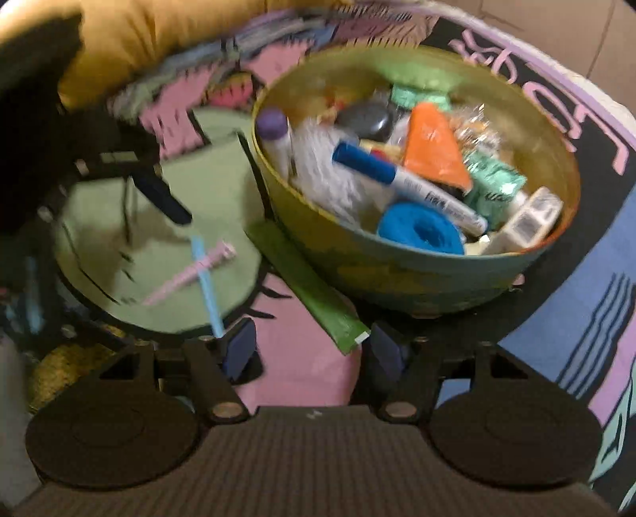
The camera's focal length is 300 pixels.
[request] Image-space vertical direction of the yellow pillow at pixel (127, 36) relative to the green packet at pixel (321, 300): up or down?
[reply] up
[request] Compared to the yellow pillow at pixel (127, 36), does the green packet at pixel (321, 300) lie to the left or the right in this wrist-camera image?
[reply] right
[request] Could you check if the yellow pillow at pixel (127, 36) is to the left or right of the bowl at pixel (398, 277) in this image?
[reply] left
